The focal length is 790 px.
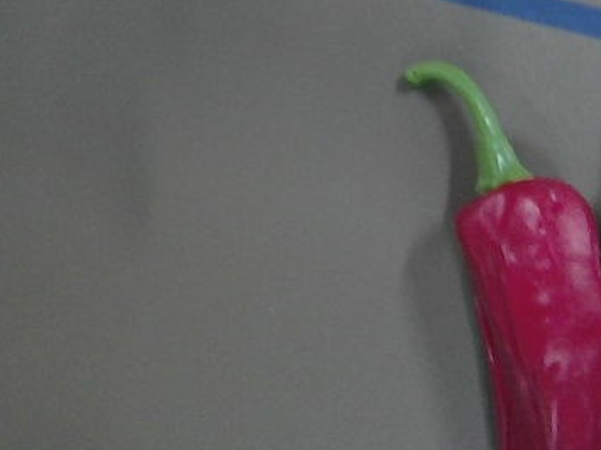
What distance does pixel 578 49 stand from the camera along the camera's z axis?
0.801 feet

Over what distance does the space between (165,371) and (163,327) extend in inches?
0.58

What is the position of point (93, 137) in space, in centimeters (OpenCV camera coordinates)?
(-6.8, -2.9, 26.7)

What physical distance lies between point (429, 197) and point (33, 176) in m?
0.131

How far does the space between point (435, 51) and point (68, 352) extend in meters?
0.158

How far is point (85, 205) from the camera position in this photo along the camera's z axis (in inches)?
10.61

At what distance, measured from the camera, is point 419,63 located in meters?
0.251

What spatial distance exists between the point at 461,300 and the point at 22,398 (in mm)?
150

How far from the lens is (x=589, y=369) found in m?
0.223

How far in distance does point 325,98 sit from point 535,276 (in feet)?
0.291

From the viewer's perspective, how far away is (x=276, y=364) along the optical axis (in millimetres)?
268

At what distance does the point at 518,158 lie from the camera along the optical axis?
0.250 metres

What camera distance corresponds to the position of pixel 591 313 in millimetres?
223

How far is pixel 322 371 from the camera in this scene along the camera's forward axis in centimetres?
26.6

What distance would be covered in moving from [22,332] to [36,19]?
0.104 metres

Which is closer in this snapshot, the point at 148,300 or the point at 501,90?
the point at 501,90

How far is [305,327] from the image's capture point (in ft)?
0.869

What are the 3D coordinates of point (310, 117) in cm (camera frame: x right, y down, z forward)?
(0.3, -3.5, 25.8)

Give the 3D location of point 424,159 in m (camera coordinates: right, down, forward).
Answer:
(0.040, -0.021, 0.254)
